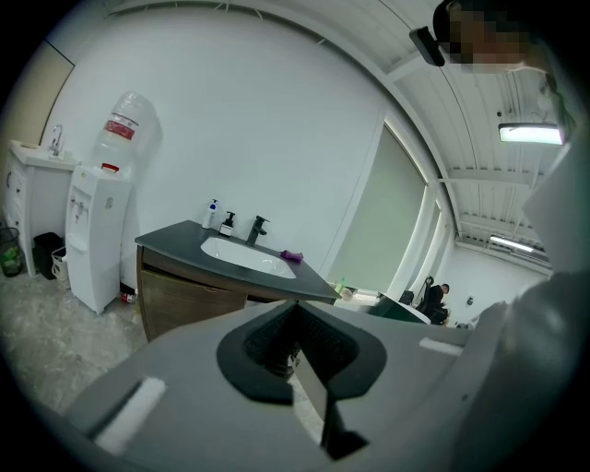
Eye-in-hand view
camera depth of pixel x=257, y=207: 0.840 metres.
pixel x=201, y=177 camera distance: 0.685 metres.
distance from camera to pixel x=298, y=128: 0.815 metres.
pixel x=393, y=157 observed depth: 1.478 metres.
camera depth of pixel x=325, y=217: 1.028 metres.
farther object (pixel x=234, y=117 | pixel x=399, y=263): Pixel x=399, y=263.
